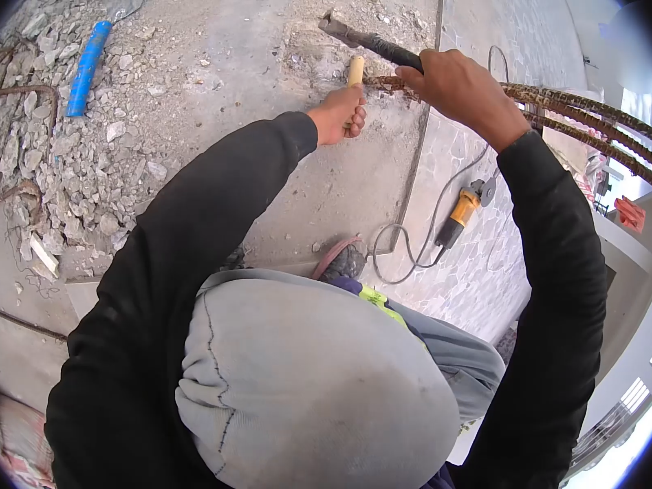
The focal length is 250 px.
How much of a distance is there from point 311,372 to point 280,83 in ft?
1.467

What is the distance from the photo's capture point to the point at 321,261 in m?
0.561

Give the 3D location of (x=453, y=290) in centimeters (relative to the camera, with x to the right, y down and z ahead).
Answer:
(60.5, 21.6, 106.9)

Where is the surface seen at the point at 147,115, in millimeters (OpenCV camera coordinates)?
(-277, -203, 281)

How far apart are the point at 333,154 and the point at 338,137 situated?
0.119 metres

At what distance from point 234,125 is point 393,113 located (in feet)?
1.171

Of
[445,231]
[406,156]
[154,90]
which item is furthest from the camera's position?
[445,231]

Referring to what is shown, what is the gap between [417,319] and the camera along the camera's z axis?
0.394 meters

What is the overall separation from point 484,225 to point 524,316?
900 mm

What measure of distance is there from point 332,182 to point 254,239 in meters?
0.202

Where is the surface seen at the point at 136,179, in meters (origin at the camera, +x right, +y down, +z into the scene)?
(-0.304, -0.107, 0.311)

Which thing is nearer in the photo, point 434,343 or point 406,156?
point 434,343

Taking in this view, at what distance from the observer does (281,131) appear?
0.916ft

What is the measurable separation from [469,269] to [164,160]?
4.015ft

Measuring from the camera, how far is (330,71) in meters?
0.403

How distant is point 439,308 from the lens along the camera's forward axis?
106.3 centimetres

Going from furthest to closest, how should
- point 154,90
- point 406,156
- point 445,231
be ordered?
point 445,231 > point 406,156 > point 154,90

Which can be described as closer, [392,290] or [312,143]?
[312,143]

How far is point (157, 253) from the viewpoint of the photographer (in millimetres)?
144

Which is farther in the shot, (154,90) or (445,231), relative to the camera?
(445,231)

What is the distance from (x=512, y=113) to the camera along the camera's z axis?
0.162 m

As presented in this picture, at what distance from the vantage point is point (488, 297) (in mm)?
1609

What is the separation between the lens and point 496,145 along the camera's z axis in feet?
0.600
